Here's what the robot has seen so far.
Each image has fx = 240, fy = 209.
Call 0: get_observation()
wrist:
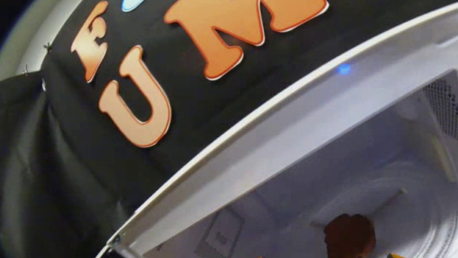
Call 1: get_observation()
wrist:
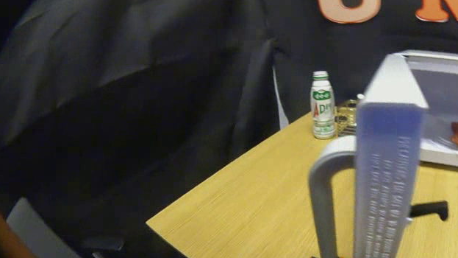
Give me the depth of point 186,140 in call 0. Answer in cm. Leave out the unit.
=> 69.0
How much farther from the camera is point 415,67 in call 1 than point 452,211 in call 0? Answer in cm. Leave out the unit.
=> 15.0
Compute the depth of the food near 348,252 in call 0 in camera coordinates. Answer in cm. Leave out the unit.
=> 19.3
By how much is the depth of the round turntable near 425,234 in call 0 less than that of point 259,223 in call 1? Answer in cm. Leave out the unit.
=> 21.4
